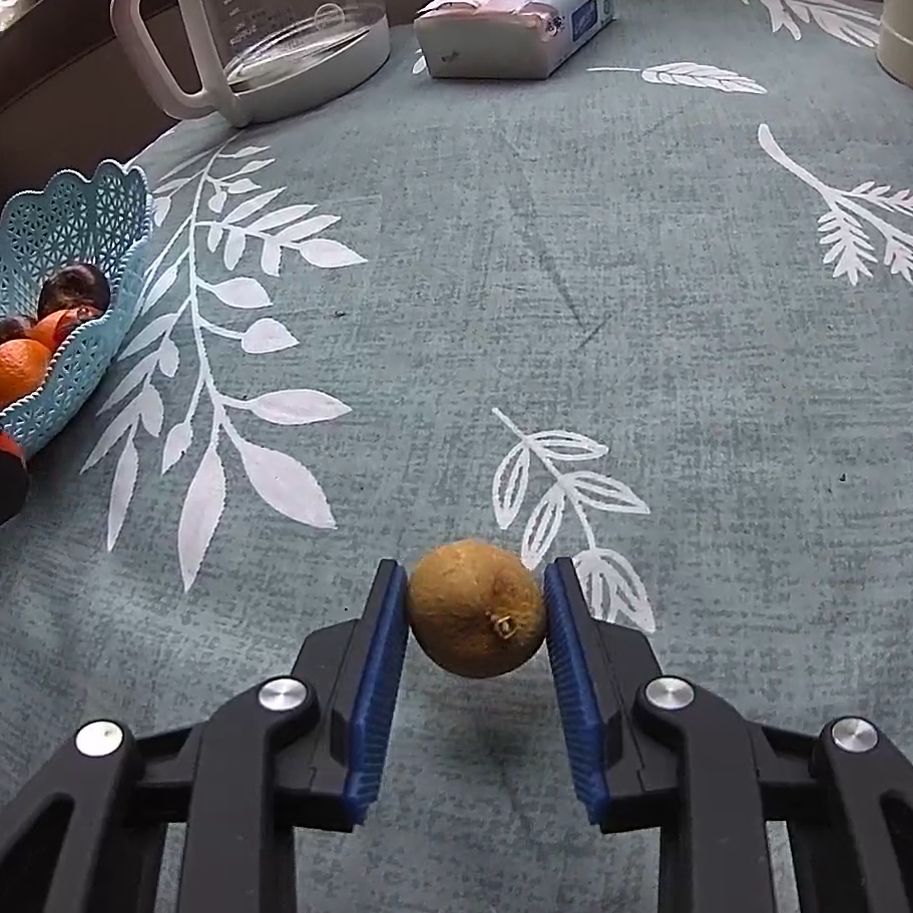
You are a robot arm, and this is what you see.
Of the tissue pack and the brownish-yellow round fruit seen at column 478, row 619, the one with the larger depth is the tissue pack.
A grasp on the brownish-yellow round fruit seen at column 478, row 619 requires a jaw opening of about 1.0 inches.
